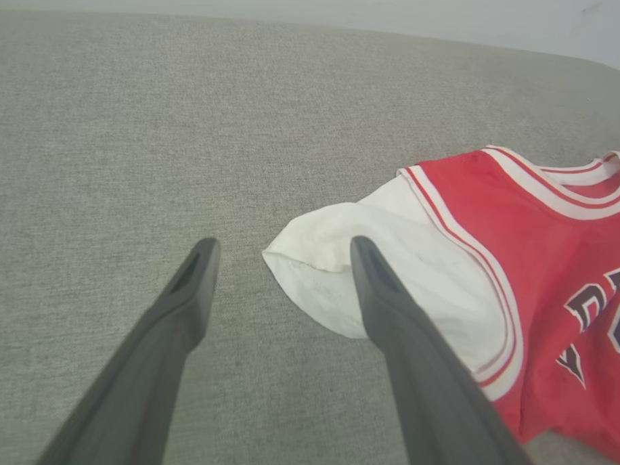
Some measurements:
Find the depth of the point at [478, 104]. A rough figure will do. 327 mm.
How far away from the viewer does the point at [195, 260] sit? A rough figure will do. 89 mm.
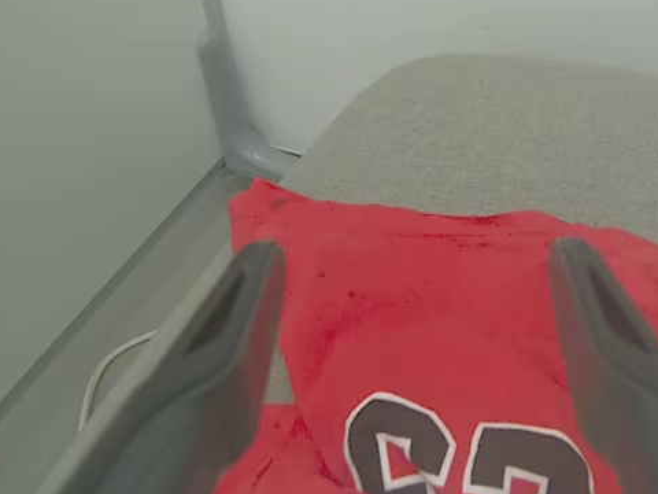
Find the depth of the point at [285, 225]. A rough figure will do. 375 mm.
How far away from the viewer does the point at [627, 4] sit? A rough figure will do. 584 mm.
